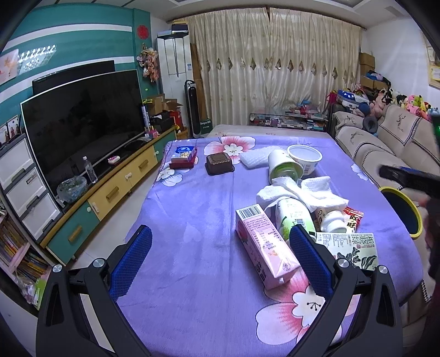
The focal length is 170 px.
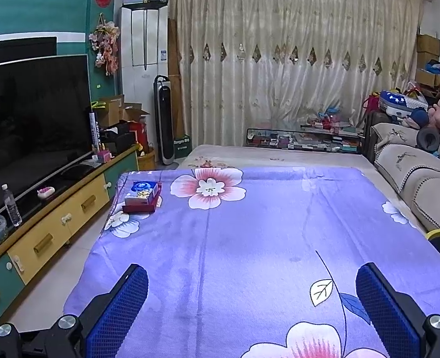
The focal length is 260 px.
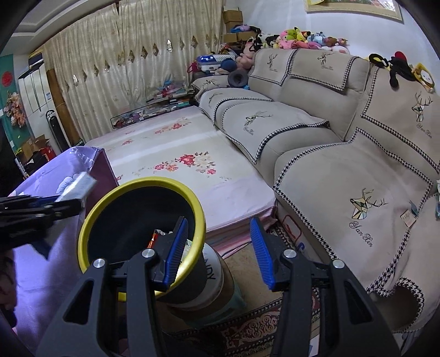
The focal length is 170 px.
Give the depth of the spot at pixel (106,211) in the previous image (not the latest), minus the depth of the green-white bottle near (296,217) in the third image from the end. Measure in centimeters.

162.7 cm

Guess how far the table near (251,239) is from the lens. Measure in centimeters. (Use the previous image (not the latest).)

40.4 cm

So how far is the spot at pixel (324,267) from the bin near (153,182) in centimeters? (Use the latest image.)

30.0 cm

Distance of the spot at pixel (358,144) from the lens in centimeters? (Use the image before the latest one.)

241.4 cm

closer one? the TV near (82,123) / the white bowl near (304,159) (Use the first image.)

the white bowl

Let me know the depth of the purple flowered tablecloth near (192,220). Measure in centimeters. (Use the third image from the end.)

30.3 cm

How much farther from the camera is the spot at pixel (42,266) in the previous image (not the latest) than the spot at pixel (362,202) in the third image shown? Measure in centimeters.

75.3 cm

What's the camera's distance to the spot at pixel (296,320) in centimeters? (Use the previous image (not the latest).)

25.5 cm

